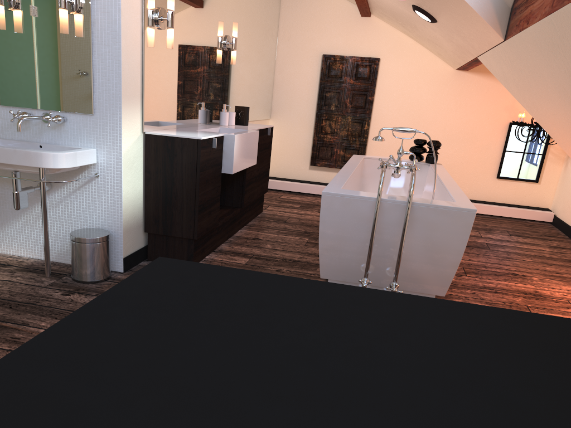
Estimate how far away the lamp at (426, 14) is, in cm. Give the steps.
Edges: (412, 5), (436, 22)
True size ≈ 23.2 cm
Size in the image = √((436 - 412)² + (22 - 5)²) = 29 px
Focal length ≈ 490 px
Depth = focal length × true size / size in the image = 490 × 23.2 / 29 = 392.0 cm
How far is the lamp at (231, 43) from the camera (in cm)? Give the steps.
Edges: (234, 22), (232, 64)
True size ≈ 35.5 cm
Size in the image = √((234 - 232)² + (64 - 22)²) = 42 px
Depth = focal length × true size / size in the image = 490 × 35.5 / 42 = 414.2 cm
